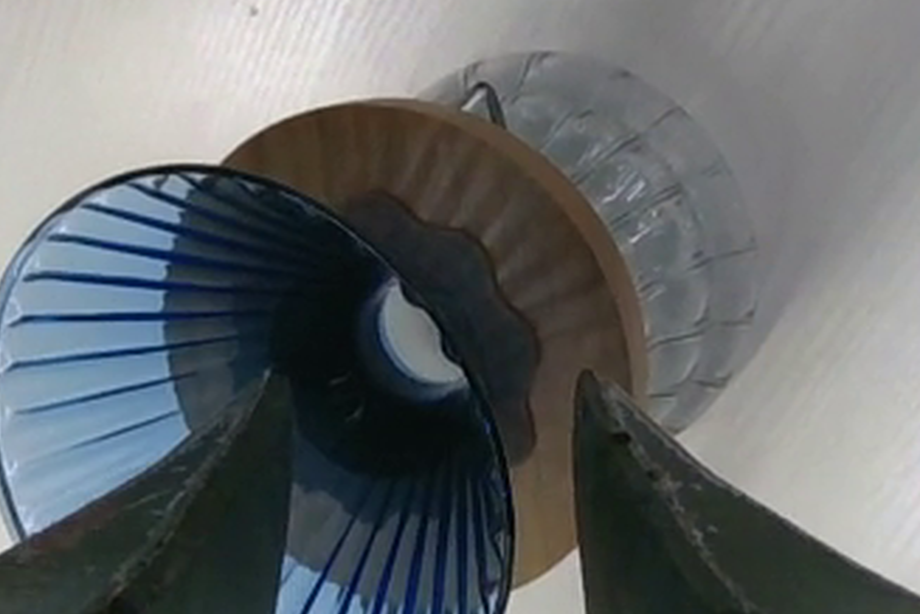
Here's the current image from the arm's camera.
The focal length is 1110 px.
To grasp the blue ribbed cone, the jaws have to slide left.
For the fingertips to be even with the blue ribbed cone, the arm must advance 4.1 cm.
